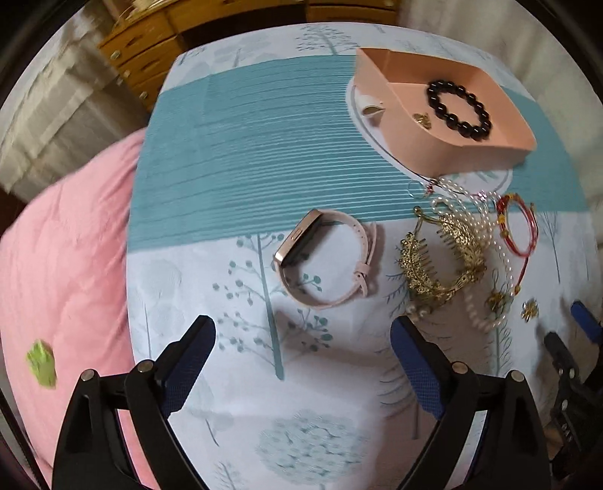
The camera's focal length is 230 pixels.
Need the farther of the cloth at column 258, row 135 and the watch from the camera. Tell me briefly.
The cloth, I'd say.
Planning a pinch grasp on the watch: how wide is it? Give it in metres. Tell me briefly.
That'd be about 0.061m.
